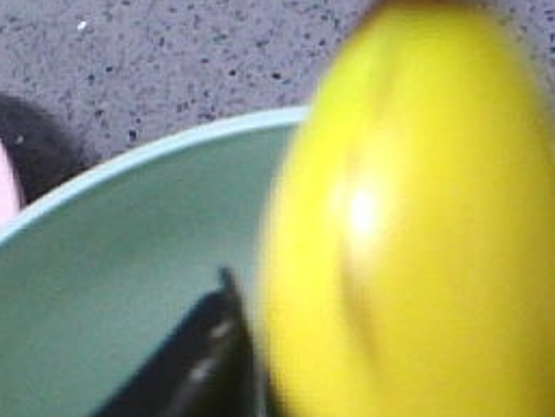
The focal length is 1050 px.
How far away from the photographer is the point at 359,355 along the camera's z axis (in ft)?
0.345

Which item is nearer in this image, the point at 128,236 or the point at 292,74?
the point at 128,236

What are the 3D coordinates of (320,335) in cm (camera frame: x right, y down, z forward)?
(0.4, 1.3, 10.8)

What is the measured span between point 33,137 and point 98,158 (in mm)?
29

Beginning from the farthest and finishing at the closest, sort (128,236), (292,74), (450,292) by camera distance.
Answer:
(292,74), (128,236), (450,292)

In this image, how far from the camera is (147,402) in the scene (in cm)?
9.5

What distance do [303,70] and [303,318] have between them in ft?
0.700

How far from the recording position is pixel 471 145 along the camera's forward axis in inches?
4.18

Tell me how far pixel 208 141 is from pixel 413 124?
0.089 meters

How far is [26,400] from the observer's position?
22.3cm

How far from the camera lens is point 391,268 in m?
0.104

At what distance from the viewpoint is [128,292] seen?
216 mm

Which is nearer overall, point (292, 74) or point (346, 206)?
point (346, 206)

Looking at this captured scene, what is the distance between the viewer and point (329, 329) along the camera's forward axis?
0.107 m

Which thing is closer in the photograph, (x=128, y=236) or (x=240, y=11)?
(x=128, y=236)

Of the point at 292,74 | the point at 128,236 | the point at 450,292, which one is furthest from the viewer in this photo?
the point at 292,74

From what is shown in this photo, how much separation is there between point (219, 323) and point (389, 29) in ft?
0.119

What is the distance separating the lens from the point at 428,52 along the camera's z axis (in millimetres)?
111

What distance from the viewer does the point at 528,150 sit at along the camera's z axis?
0.109 metres

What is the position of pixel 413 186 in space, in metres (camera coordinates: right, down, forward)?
(0.013, -0.002, 0.105)

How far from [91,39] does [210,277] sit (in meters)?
0.170

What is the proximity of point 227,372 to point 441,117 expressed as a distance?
0.032 metres

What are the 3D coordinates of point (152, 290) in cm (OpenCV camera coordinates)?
(-2.4, 1.6, 21.7)
